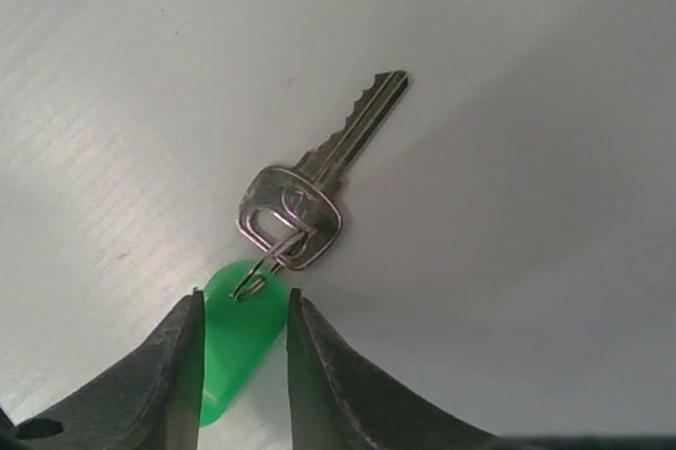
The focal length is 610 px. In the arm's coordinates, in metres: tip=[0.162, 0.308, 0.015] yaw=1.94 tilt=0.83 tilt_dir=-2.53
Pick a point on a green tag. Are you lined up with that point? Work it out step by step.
Green tag: at (243, 324)
Where the gripper would land if lowered vertically: (244, 309)
Offset right in the image ~ -0.001 m
Offset up in the image ~ -0.004 m
Image right, in the arm's axes = (cos(yaw), sin(yaw)) = (cos(1.94), sin(1.94)) = (-0.361, 0.933)
Image up, in the arm's axes = (-sin(yaw), cos(yaw)) = (-0.933, -0.361)
Move = offset right * image right + offset up * image up = -0.001 * (-0.361, 0.933) + (-0.004) * (-0.933, -0.361) = (0.004, 0.001) m
New position = tip + move = (0.162, 0.308) + (0.004, 0.001) = (0.166, 0.309) m
Length of the move = sqrt(0.004**2 + 0.001**2) = 0.004 m
Lined up (within 0.02 m)? 0.004 < 0.02, so yes
